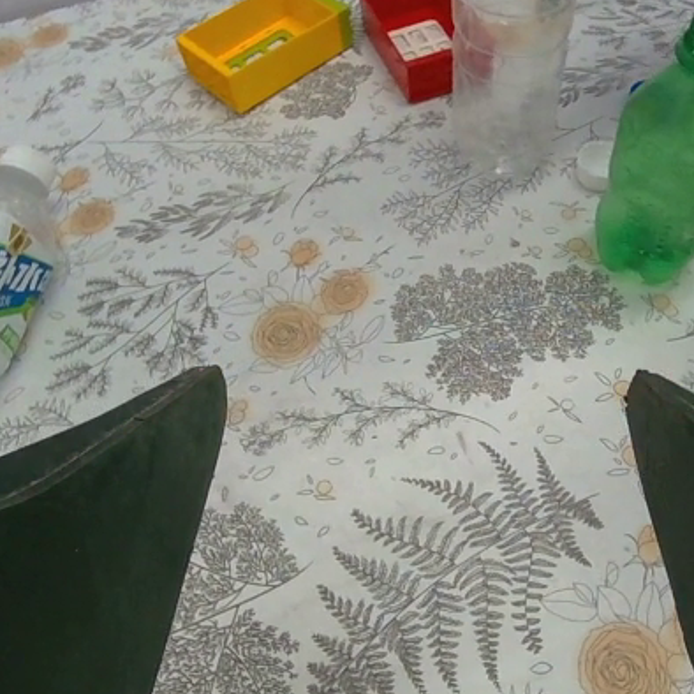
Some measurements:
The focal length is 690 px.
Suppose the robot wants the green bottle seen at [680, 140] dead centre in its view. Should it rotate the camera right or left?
Right
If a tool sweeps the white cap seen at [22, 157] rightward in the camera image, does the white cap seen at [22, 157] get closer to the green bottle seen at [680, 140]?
Yes
